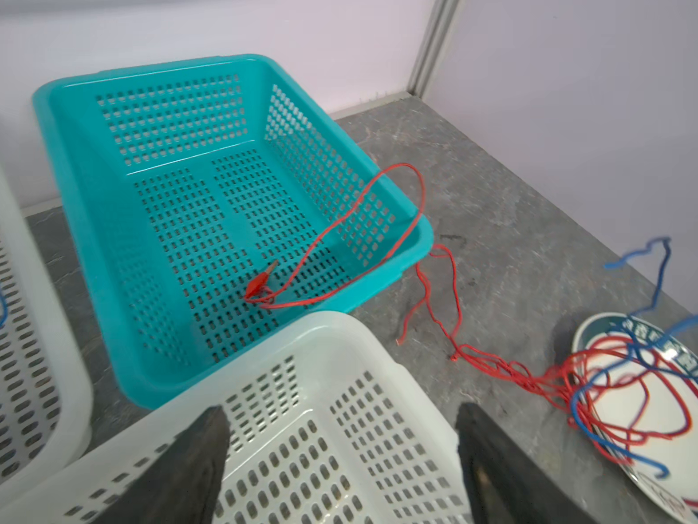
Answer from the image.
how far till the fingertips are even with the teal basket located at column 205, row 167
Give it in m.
It's 0.366 m.

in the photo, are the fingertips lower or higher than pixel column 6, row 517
In the photo, the fingertips appear higher than pixel column 6, row 517.

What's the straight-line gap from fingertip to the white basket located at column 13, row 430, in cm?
29.1 cm from the fingertips.

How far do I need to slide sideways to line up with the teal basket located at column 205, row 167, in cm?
Best guess: 17.9 cm left.

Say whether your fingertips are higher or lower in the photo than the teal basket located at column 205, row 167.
The fingertips are lower in the photo.

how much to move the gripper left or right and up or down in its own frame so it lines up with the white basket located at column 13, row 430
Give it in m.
The gripper should go 0.246 m left and 0.128 m down.

